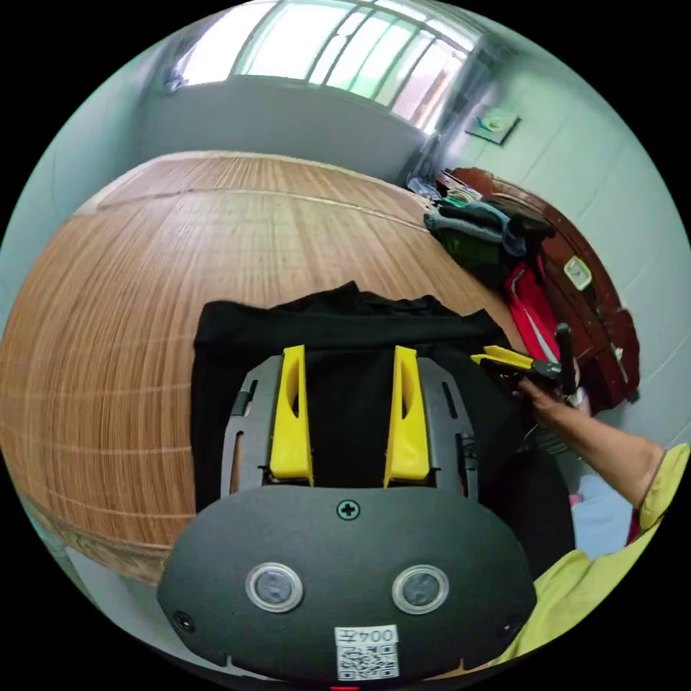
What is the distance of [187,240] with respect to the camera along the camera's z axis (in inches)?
12.70

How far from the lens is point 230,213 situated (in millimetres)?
415

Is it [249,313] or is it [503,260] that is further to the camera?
[503,260]

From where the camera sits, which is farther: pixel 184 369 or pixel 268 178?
pixel 268 178

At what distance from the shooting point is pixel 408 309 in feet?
1.376

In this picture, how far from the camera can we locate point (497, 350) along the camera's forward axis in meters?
0.396

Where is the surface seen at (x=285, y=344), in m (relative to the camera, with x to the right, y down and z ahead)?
(-0.077, -0.010, 0.242)

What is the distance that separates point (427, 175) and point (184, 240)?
2451 millimetres

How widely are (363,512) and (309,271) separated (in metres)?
0.407

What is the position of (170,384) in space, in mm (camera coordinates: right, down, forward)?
(-226, 40, 197)

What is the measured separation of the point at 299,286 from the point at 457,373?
0.320m

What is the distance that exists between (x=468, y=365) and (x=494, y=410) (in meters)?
0.096

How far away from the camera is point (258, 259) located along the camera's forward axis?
1.170 feet

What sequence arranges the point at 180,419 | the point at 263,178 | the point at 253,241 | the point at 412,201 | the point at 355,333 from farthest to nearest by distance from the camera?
the point at 412,201
the point at 263,178
the point at 253,241
the point at 355,333
the point at 180,419

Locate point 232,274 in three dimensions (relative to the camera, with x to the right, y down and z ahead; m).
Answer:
(-0.209, -0.141, 0.318)

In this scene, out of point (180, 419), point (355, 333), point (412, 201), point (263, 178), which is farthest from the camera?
point (412, 201)

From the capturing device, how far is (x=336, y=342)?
0.275 metres

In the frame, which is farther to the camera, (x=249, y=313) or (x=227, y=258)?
(x=227, y=258)

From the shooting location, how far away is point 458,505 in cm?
4.4

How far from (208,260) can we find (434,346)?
18.10 inches

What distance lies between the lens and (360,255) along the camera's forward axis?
49.0 centimetres

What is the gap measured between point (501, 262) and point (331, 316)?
3.161 feet

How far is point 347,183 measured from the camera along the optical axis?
34.61 inches
